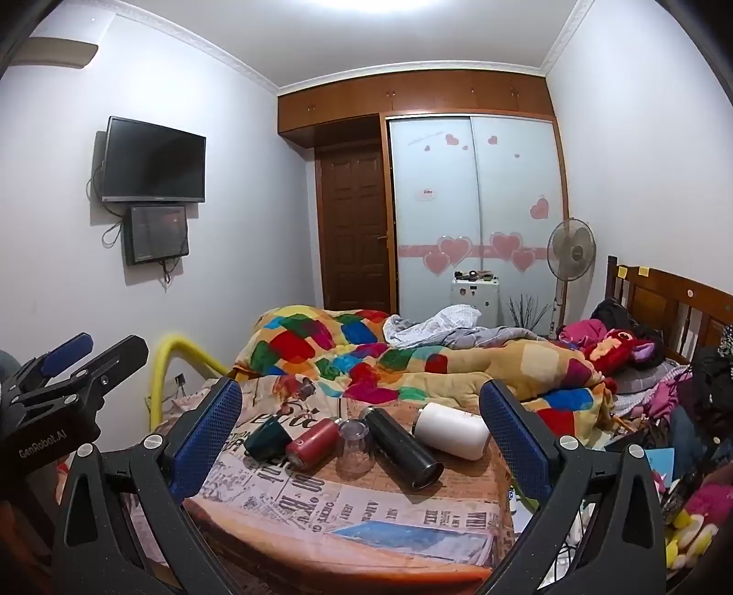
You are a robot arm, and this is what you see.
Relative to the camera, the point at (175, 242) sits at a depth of 50.9 in.
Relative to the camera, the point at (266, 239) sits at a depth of 91.7 in.
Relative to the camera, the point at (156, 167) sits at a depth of 42.8 in.
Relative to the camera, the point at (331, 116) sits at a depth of 85.8 in.
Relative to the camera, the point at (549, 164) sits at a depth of 69.3 in.
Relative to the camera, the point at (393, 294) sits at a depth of 95.2 in.
